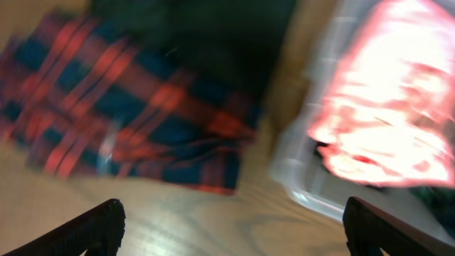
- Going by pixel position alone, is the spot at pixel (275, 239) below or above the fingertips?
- The spot at pixel (275, 239) appears below the fingertips in the image.
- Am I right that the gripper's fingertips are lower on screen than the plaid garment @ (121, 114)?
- Yes.
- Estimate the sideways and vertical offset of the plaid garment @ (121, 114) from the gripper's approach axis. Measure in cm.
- It's 13.2 centimeters to the left and 3.6 centimeters down in the gripper's frame.
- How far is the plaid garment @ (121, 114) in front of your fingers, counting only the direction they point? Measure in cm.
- Close to 19.1 centimeters.
